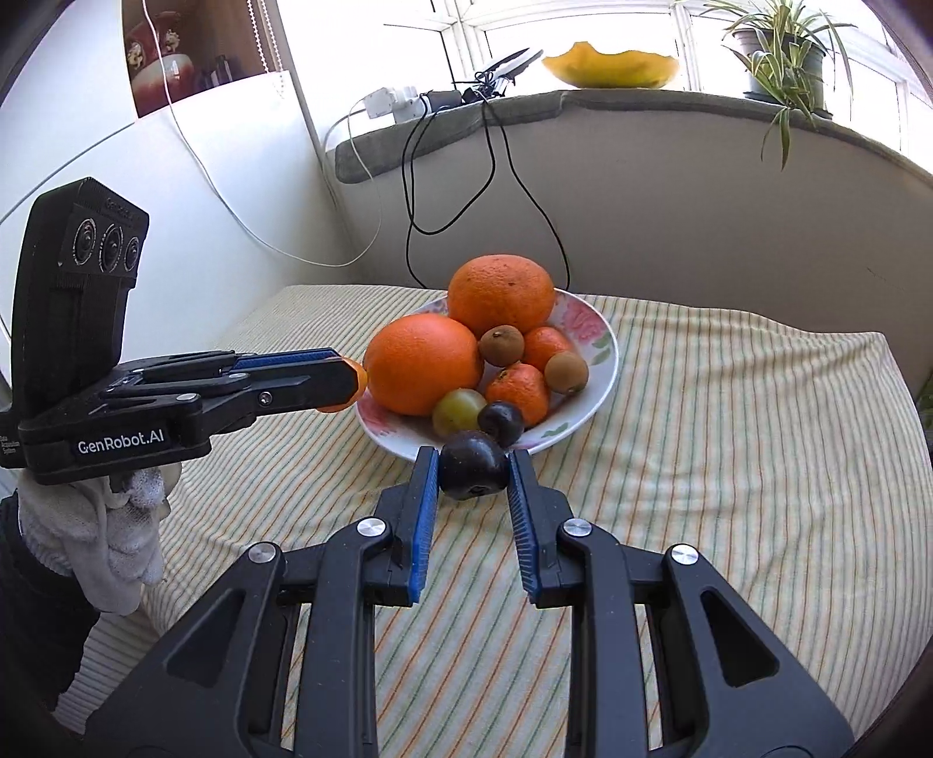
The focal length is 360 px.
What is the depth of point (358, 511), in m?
0.197
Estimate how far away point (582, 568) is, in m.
0.068
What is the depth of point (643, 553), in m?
0.071
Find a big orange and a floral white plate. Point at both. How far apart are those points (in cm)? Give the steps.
Big orange: at (423, 356), depth ≈ 20.1 cm
Floral white plate: at (396, 432), depth ≈ 21.1 cm
Difference across the image ≈ 4.9 cm
Depth difference = 21.1 − 20.1 = 1.0 cm
Straight-line distance = √(difference across the image² + depth difference²) = √(4.9² + 1.0²) = 5.0 cm
